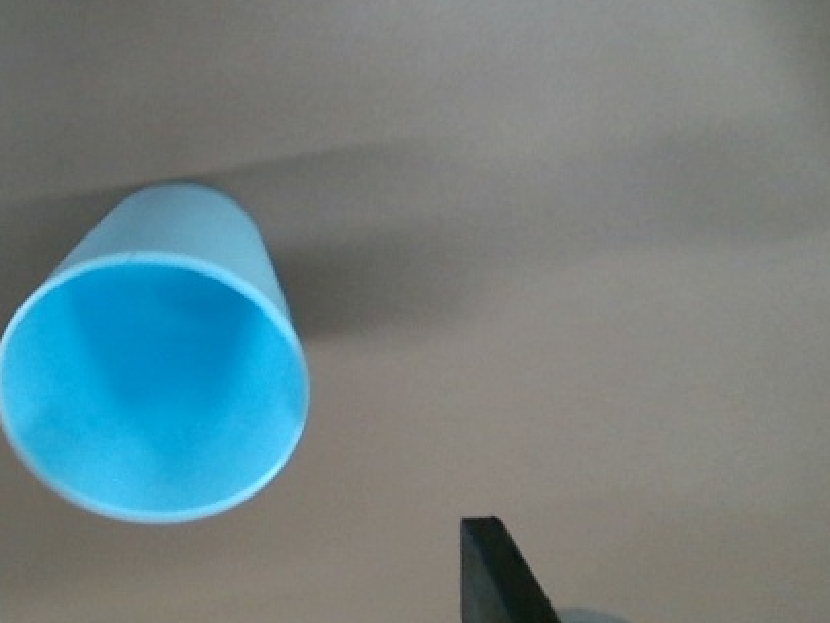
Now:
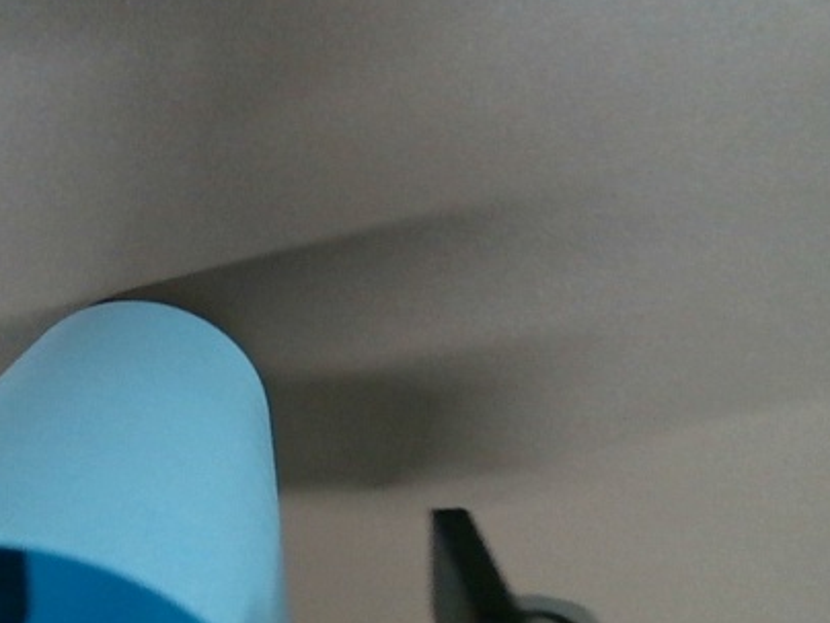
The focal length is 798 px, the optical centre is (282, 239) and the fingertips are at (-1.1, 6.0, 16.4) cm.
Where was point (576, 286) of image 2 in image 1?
[467, 187]
